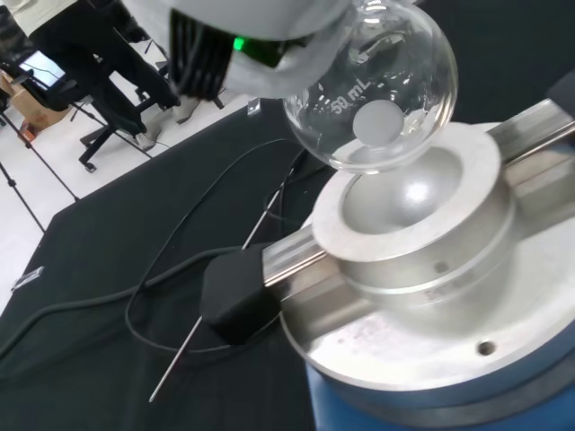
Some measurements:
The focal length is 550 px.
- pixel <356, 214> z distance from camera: 227 millimetres
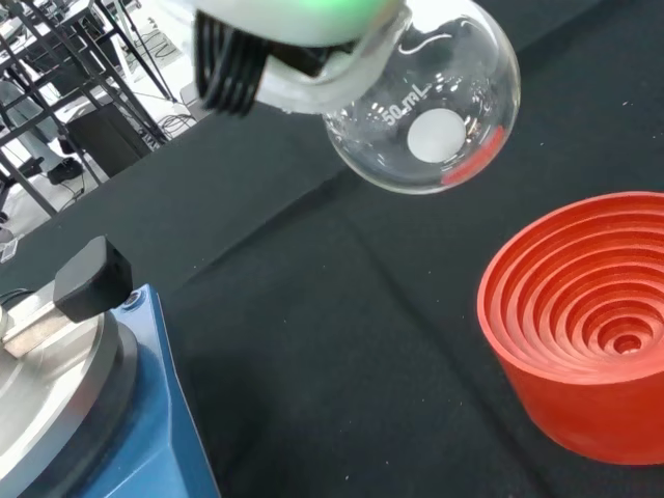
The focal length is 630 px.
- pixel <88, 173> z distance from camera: 3351 millimetres
